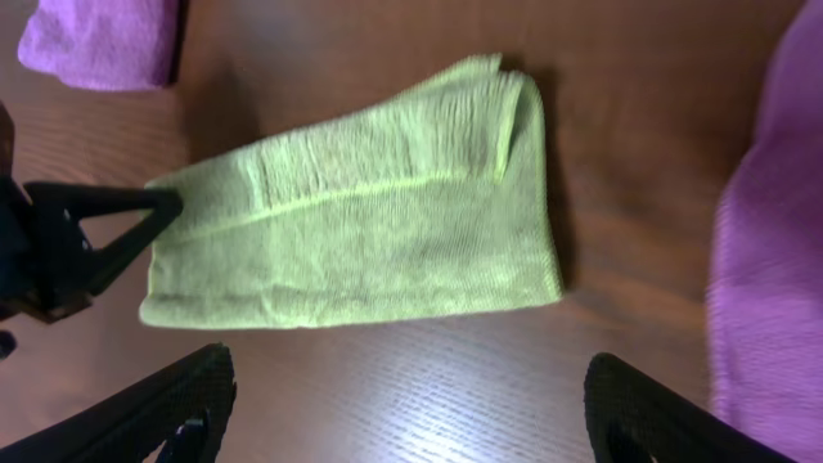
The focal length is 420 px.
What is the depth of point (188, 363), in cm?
8.0
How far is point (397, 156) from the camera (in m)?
0.227
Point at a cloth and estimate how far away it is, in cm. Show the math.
Position in the image: (364, 220)
Edges: (332, 122), (352, 323)
Size in pixels = sqrt((352 - 332)**2 + (323 - 122)**2) = 202 px
True size ~ 11.9 cm
Distance = focal length * true size / size in pixels = 420 * 11.9 / 202 = 24.7 cm
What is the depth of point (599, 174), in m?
0.188
